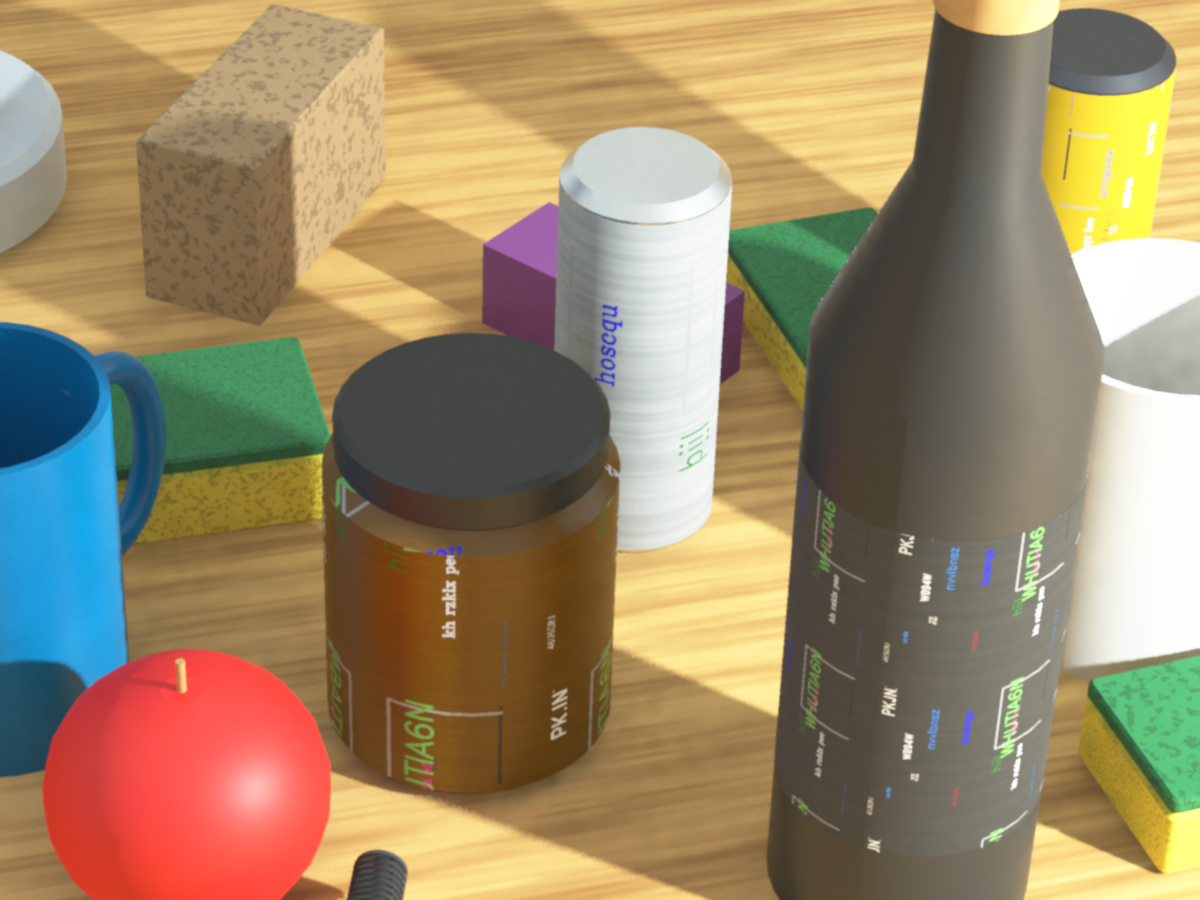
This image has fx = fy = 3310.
Q1. How far from the camera would you say the spot at pixel (1171, 152) is (centimetres)?
A1. ~128.7 centimeters

Q2. Is the jar @ (470, 562) further away from the camera than the box @ (262, 163)? (Y/N)
A2. N

Q3. What's the distance to the mug @ (65, 527) from the camera position (centimetres)?
A3. ~94.0 centimeters

